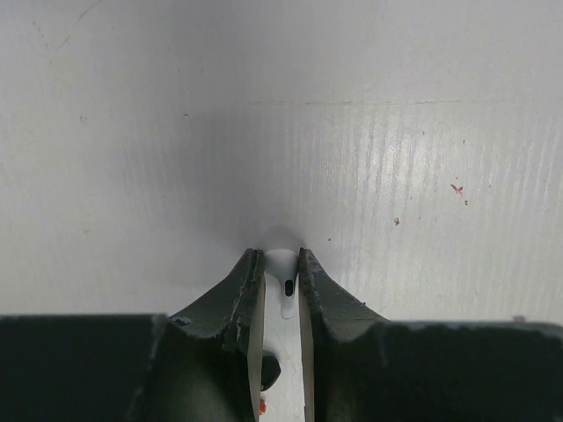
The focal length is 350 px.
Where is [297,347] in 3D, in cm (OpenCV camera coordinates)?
(0.8, 6.4, 16.5)

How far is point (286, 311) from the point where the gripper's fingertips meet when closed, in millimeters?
28

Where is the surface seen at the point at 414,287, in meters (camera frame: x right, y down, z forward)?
(0.060, 0.033, 0.154)

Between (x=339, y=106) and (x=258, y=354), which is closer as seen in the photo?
(x=258, y=354)

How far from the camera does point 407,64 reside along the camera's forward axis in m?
0.13

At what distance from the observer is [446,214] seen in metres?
0.14

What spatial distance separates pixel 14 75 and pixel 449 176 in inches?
6.82

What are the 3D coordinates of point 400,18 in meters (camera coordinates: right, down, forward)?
(0.042, -0.070, 0.121)

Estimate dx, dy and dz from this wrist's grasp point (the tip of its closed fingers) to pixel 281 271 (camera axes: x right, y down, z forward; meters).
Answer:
(0.000, 0.007, 0.003)

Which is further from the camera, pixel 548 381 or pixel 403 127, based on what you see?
pixel 403 127

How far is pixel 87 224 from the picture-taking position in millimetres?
147

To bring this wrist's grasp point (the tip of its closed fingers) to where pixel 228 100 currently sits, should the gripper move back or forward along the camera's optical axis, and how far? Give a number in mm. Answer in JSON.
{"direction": "back", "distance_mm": 18}

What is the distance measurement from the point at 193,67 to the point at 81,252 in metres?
0.09

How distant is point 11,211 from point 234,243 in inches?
3.79

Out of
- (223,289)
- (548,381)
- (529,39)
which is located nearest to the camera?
(548,381)

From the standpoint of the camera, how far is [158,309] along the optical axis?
0.16 m

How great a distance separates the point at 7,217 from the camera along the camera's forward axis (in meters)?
0.15

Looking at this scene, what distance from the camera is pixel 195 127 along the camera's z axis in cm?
13.4

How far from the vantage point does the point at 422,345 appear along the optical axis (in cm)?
3.1

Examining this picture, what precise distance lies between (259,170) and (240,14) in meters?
0.06

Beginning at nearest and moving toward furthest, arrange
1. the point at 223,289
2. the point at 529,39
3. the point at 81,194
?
the point at 223,289, the point at 529,39, the point at 81,194

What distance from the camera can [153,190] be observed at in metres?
0.14

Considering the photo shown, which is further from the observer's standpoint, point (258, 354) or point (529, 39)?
point (529, 39)

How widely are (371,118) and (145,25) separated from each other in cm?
9.0

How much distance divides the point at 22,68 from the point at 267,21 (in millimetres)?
94

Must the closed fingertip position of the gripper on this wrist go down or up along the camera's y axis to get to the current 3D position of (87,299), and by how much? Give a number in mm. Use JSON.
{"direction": "down", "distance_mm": 21}

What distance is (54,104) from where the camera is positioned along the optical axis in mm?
132
